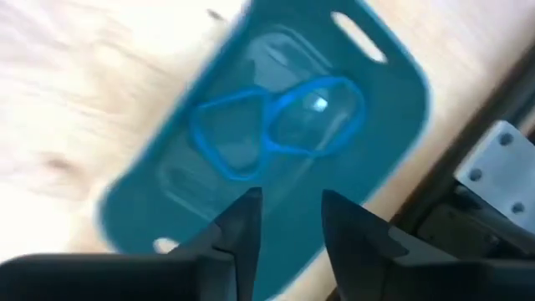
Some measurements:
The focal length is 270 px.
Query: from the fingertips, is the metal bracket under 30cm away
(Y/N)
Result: Y.
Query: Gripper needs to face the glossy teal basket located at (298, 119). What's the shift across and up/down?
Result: Right: 0.8cm, then up: 1.3cm.
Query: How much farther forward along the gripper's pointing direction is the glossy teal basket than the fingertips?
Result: 7.9cm.
